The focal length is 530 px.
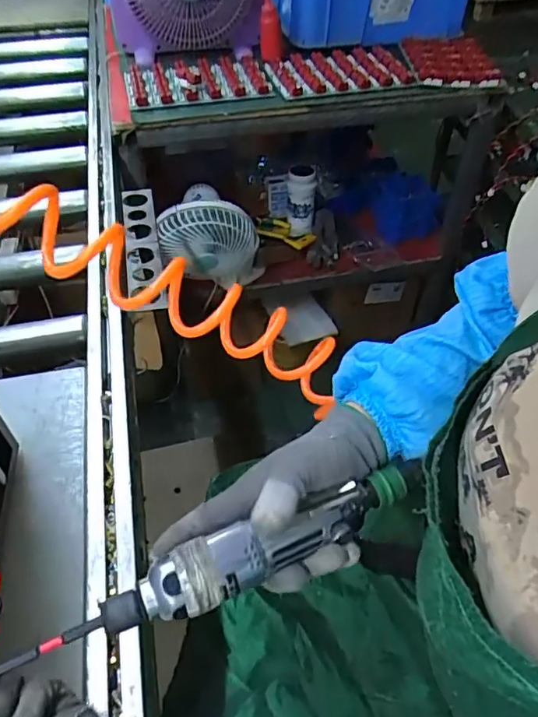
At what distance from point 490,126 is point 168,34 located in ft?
2.188

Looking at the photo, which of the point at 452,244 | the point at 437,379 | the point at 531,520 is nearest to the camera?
the point at 531,520

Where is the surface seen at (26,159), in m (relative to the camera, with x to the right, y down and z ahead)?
(-0.418, -0.344, 0.905)

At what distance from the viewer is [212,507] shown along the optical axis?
35.9 centimetres

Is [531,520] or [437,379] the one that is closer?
[531,520]

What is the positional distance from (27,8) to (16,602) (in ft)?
5.486

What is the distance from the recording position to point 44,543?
46.3 centimetres

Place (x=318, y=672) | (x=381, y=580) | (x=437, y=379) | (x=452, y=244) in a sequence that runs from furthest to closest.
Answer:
1. (x=452, y=244)
2. (x=318, y=672)
3. (x=381, y=580)
4. (x=437, y=379)

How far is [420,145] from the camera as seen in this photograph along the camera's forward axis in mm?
1476

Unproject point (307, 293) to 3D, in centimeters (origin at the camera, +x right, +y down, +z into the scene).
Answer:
(9.4, -16.1, 130.2)

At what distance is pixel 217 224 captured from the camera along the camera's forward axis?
99.3 centimetres

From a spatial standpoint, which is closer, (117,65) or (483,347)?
(483,347)

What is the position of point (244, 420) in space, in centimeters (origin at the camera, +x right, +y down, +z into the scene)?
(-6.3, 16.0, 137.2)

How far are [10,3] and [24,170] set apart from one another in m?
0.924

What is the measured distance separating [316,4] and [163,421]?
98.3 cm

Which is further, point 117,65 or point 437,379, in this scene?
point 117,65

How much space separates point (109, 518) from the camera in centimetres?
47.6

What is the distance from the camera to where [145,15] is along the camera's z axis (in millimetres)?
1027

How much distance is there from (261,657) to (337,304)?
94.9 cm

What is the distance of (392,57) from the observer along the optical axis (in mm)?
1046

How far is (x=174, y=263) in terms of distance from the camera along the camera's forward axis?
0.394 metres

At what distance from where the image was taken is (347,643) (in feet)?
1.597

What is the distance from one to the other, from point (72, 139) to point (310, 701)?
1.020 m
